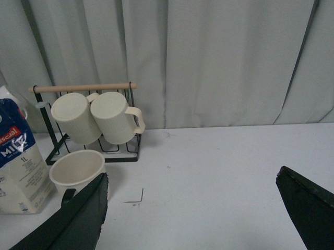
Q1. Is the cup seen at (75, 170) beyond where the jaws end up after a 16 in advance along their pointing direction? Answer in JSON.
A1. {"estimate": false}

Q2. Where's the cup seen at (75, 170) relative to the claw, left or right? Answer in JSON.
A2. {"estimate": "left"}

